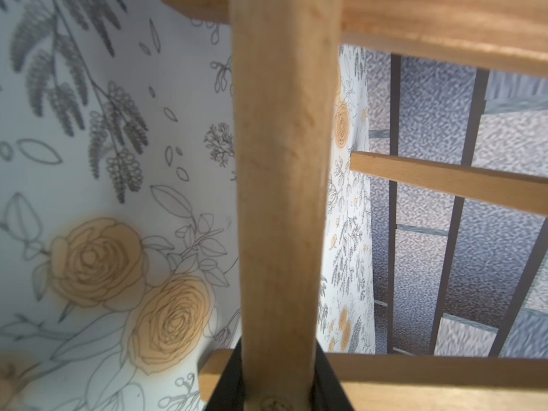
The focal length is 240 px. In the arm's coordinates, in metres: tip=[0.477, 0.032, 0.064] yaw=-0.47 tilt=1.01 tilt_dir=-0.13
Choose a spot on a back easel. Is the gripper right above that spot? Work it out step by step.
Back easel: at (534, 37)
Where the gripper would land: (205, 309)
Error right in the picture ≈ 0.016 m
Error up in the picture ≈ 0.094 m
Picture right, in the arm's axes = (cos(yaw), sin(yaw)) = (cos(-0.47), sin(-0.47)) = (0.892, -0.453)
Picture up, in the arm's axes = (-sin(yaw), cos(yaw)) = (0.453, 0.892)
Move = error right * picture right + error up * picture up = 0.016 * (0.892, -0.453) + 0.094 * (0.453, 0.892) = (0.057, 0.077) m
New position = tip + move = (0.477, 0.032) + (0.057, 0.077) = (0.534, 0.109) m
Distance to move = sqrt(0.057^2 + 0.077^2) = 0.096 m
Lined up (within 0.02 m)? 0.096 >= 0.02, so no
